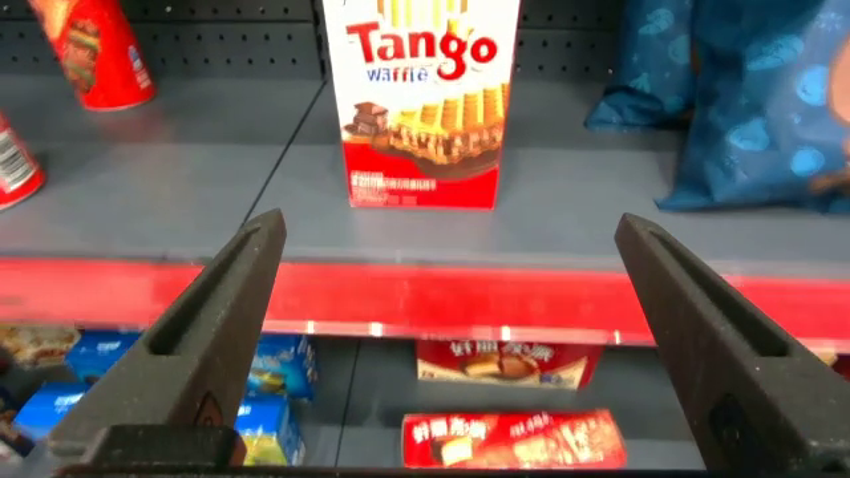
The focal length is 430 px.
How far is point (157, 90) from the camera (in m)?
0.472
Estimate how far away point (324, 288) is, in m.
0.267
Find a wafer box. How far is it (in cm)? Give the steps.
Pixel: (423, 100)
Endpoints: (338, 104), (509, 104)
Size in the image = 509 - 338 = 171 px
True size ~ 10.7 cm
Depth = focal length * true size / size in the image = 430 * 10.7 / 171 = 26.9 cm
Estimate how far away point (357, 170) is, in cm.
29.5
